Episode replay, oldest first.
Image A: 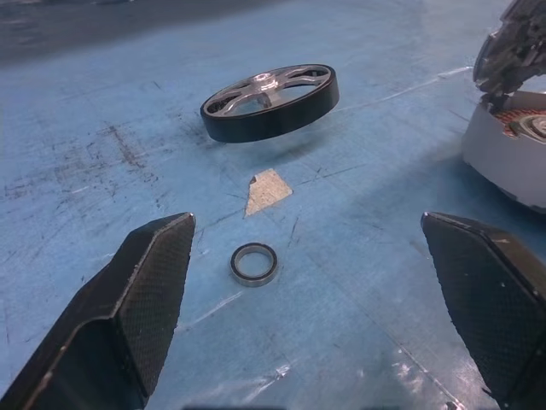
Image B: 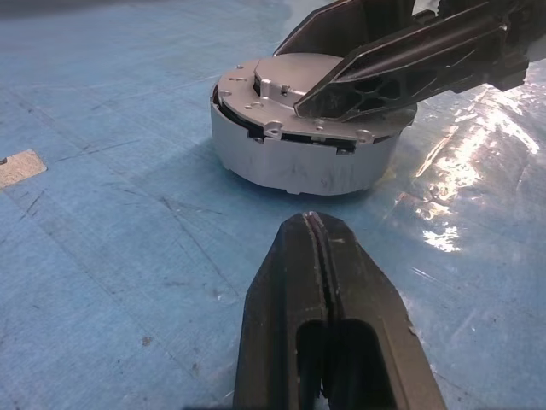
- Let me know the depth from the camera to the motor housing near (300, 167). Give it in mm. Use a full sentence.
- The camera is separated from the motor housing near (300, 167) by 134 mm.
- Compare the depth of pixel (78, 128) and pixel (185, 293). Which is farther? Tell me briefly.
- For pixel (78, 128) versus pixel (185, 293), the deeper object is pixel (78, 128).
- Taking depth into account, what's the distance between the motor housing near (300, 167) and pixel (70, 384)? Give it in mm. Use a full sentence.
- The actual distance between the motor housing near (300, 167) and pixel (70, 384) is close to 101 mm.
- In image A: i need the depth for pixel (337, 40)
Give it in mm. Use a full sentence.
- The distance from the camera to pixel (337, 40) comes out to 334 mm.
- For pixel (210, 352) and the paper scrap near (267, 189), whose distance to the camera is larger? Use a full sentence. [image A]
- Of the two, pixel (210, 352) and the paper scrap near (267, 189), the farther is the paper scrap near (267, 189).
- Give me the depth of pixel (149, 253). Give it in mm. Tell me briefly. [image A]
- The range from the camera to pixel (149, 253) is 73 mm.
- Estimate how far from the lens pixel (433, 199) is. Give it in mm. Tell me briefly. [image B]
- The depth at pixel (433, 199) is 160 mm.
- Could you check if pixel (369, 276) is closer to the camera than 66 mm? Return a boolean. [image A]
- false
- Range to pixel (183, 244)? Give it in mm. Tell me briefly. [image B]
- The camera sees pixel (183, 244) at a depth of 125 mm.
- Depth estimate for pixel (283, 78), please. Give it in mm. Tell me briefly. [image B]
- Pixel (283, 78) sits 142 mm from the camera.
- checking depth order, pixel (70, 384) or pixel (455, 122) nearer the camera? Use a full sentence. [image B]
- Between pixel (70, 384) and pixel (455, 122), the one more in the foreground is pixel (70, 384).
